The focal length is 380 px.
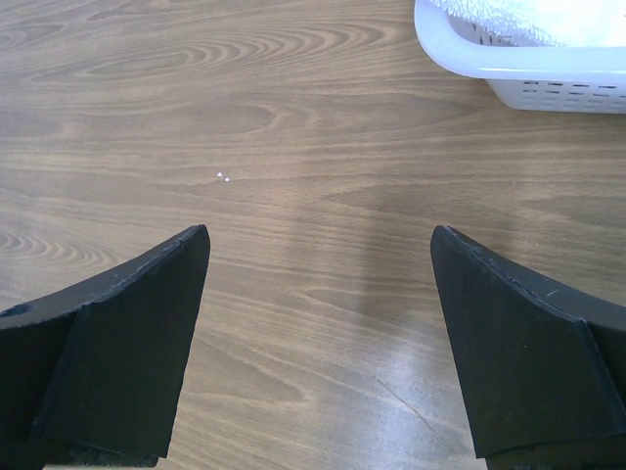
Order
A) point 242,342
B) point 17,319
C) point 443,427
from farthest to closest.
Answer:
point 242,342, point 443,427, point 17,319

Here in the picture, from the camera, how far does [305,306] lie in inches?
11.67

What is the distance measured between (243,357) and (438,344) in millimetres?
148

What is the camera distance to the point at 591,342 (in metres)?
0.068

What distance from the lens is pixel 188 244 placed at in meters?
0.122

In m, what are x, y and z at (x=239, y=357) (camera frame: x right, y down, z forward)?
(-0.062, 0.100, 0.303)

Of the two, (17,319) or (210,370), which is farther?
(210,370)

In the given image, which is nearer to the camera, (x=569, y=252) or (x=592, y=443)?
(x=592, y=443)

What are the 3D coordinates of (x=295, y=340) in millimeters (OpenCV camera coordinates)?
(-16, 82, 290)

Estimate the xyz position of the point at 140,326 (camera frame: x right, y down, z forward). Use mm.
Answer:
(-42, 23, 92)

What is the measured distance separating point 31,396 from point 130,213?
0.378 meters

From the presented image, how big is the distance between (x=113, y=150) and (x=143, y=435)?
0.431m

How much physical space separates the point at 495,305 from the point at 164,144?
15.72 inches

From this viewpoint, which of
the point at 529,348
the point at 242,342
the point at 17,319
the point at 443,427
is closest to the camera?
the point at 17,319

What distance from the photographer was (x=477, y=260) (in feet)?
0.360

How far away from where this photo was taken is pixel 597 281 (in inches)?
8.76

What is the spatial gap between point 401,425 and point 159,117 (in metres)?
0.391

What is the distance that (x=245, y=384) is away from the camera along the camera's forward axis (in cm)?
29.4

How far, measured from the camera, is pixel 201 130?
0.403 m

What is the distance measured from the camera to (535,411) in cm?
8.3

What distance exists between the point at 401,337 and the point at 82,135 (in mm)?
458

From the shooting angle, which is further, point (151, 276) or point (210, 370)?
point (210, 370)

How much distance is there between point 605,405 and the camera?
0.065 metres
